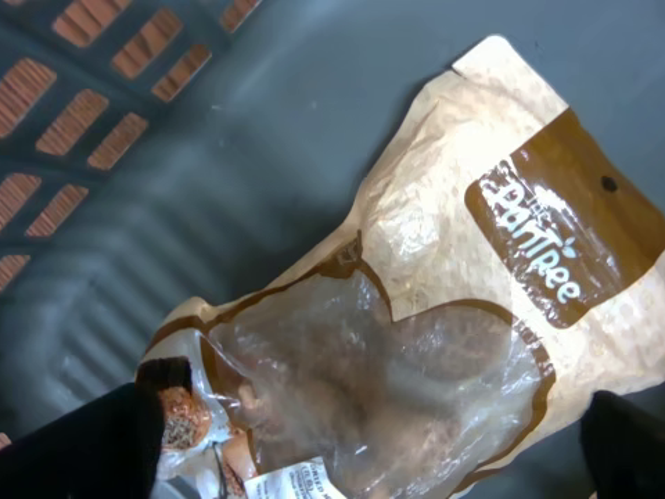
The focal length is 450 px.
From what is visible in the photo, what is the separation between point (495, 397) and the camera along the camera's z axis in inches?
5.89

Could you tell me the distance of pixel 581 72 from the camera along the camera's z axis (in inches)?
7.07

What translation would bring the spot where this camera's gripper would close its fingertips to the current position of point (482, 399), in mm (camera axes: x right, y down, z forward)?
(44, 17, 54)

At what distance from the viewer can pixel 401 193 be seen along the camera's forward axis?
16.8cm

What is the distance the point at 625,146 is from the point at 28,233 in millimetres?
241

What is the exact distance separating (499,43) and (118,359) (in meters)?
0.22

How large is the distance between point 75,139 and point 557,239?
176mm

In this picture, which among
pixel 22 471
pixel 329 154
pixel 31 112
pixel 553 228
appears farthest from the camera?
pixel 329 154

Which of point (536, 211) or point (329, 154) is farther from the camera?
point (329, 154)

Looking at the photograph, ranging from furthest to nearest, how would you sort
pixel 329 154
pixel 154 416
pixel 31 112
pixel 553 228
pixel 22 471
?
pixel 329 154 > pixel 553 228 > pixel 31 112 > pixel 154 416 > pixel 22 471

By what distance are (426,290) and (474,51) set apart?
0.336 feet

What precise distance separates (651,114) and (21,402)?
0.30 m

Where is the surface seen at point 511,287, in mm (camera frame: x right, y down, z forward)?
(67, 14, 162)

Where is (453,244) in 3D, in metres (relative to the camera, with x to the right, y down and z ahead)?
(0.046, -0.002, 0.166)

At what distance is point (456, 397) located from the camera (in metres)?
0.15

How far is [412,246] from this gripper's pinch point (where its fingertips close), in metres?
0.08

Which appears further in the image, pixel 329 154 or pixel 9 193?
pixel 329 154

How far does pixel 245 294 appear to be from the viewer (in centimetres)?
20.2

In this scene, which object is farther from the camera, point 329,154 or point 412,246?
point 329,154

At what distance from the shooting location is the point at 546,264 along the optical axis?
0.532 feet

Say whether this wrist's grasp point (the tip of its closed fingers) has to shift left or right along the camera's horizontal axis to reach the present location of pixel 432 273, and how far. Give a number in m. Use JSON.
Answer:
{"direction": "right", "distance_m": 0.030}

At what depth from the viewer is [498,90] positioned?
0.18 metres

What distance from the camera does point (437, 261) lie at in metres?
0.17

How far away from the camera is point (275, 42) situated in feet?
0.62

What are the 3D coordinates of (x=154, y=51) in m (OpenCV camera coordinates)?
(-0.061, -0.068, 0.159)

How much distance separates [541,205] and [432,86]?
6.6 centimetres

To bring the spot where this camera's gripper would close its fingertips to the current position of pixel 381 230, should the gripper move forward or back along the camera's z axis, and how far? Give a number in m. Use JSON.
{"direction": "forward", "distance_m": 0.070}
